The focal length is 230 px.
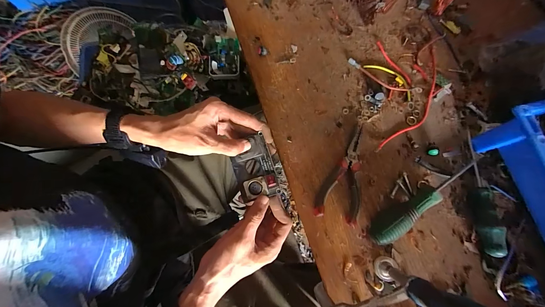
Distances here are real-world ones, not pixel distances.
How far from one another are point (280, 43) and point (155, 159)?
289 mm

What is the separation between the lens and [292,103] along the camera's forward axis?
38.2 cm

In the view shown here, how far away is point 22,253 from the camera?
20.0cm

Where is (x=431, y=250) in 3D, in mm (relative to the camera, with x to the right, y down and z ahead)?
(215, 130, 312)

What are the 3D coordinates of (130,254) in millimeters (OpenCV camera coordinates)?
(-197, 141, 321)

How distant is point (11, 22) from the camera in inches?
49.81

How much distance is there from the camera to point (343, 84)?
389 millimetres

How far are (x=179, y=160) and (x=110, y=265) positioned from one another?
0.235 meters

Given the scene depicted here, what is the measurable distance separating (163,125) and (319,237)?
25.9 cm

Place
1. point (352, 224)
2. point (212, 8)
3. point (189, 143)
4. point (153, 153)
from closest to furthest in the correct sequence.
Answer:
point (189, 143), point (352, 224), point (153, 153), point (212, 8)

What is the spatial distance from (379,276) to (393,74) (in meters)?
0.312

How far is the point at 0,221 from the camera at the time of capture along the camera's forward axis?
0.615 ft

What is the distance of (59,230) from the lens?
227 mm

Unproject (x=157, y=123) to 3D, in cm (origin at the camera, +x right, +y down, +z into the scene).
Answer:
(-14.9, -3.9, 30.0)

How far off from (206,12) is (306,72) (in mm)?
938

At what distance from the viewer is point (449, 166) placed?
1.131ft

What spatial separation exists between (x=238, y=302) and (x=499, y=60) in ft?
1.949

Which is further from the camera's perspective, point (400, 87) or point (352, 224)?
point (400, 87)

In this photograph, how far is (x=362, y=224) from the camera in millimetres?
327

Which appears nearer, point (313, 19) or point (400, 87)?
point (400, 87)

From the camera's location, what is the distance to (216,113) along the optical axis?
291 mm

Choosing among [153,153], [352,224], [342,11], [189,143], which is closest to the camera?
[189,143]
